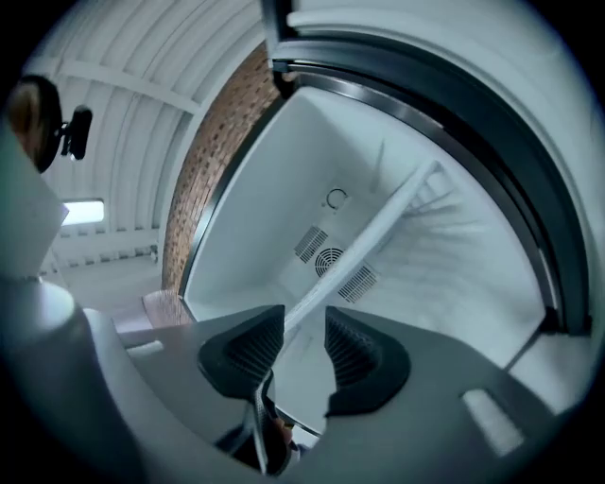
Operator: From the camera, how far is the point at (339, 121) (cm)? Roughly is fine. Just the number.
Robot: 13
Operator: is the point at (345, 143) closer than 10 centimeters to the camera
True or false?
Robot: False
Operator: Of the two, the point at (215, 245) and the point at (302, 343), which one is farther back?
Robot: point at (302, 343)
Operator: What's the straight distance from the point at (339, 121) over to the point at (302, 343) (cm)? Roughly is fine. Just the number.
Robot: 40
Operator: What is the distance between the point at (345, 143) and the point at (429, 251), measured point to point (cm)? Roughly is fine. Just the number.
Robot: 27
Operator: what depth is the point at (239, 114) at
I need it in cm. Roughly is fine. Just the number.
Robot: 63
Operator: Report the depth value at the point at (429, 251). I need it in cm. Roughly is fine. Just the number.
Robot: 24
